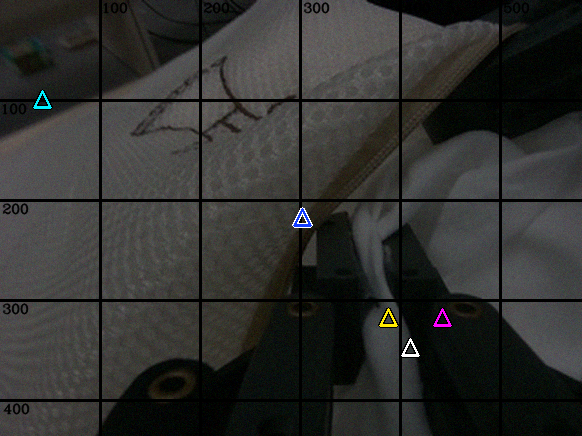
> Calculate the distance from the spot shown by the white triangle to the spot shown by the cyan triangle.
193.7 cm
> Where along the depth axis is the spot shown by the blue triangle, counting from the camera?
9.5 cm
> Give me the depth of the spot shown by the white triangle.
7.3 cm
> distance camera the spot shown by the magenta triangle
6.5 cm
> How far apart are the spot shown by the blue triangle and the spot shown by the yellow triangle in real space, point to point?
3.2 cm
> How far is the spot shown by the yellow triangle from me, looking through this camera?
7.6 cm
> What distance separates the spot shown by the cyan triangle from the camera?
165.5 cm
